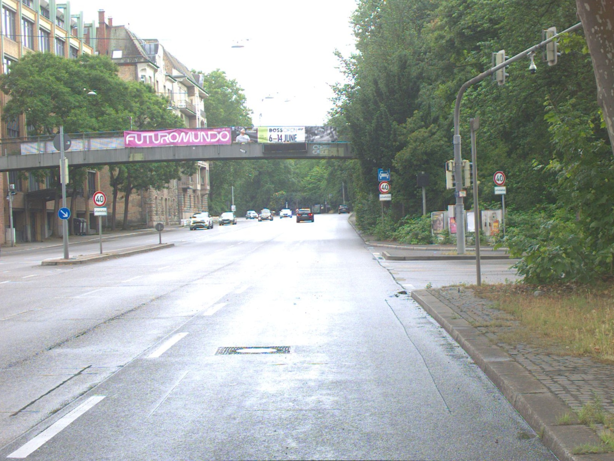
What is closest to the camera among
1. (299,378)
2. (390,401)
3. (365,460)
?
(365,460)

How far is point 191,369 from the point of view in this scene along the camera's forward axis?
13.1 meters

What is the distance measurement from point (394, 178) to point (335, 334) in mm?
47234

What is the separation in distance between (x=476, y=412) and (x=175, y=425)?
2.28 m

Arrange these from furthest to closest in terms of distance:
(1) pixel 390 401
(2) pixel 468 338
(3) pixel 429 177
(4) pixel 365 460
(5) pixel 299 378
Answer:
(3) pixel 429 177
(2) pixel 468 338
(5) pixel 299 378
(1) pixel 390 401
(4) pixel 365 460

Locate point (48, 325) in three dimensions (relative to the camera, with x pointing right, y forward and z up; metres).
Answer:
(-3.72, 18.95, -1.36)

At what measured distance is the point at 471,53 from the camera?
69.1m

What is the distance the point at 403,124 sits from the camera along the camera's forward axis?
6215 centimetres

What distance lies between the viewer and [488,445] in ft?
28.2

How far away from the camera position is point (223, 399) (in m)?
11.0

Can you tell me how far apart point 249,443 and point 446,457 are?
1.39 metres

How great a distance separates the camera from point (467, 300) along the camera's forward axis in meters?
20.3

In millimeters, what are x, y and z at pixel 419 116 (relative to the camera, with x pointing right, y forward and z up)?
(5500, 64156, 5540)

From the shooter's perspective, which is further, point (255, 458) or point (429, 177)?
point (429, 177)

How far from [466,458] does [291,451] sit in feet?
3.69

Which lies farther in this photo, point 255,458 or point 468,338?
point 468,338

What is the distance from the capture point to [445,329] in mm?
17029

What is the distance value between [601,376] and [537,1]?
45.6 metres

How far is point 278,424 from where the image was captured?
9.56m

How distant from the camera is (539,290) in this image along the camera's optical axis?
21.5m

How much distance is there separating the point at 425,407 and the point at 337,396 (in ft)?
3.21

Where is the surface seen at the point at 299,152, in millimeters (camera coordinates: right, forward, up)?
(-448, 74759, 4413)
